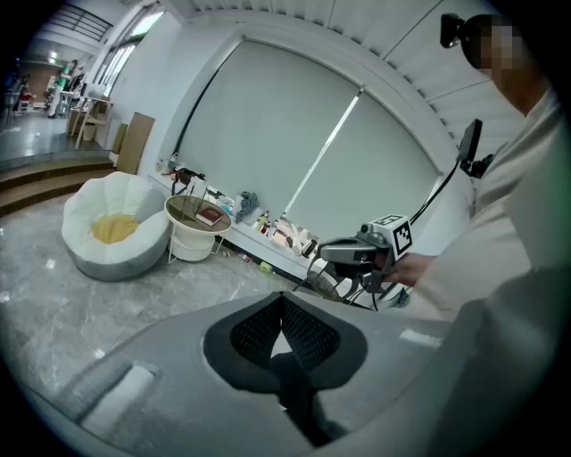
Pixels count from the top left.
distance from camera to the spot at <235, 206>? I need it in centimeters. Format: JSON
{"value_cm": 147.7}
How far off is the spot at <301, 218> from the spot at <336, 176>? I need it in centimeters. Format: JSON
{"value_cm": 65.4}
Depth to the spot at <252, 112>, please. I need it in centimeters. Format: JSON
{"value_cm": 126.8}
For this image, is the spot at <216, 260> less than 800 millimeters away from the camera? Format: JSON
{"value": false}
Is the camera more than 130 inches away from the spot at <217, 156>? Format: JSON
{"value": false}
